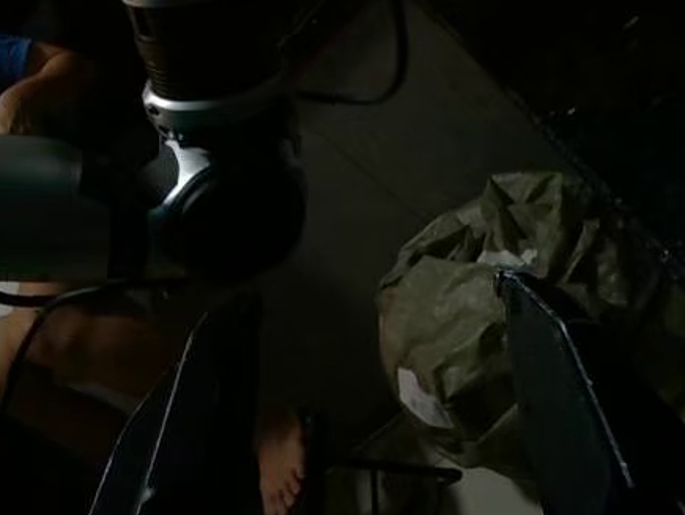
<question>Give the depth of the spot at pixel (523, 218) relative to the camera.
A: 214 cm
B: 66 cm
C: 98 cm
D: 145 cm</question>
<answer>C</answer>
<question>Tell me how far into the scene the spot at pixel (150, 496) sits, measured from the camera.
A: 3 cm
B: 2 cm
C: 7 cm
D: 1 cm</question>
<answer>C</answer>
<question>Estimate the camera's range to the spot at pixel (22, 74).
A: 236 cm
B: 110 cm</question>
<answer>B</answer>
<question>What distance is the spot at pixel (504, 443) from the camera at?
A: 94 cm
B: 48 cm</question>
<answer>A</answer>
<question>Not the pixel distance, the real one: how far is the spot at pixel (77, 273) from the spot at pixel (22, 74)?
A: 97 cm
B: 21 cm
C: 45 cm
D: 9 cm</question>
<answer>A</answer>
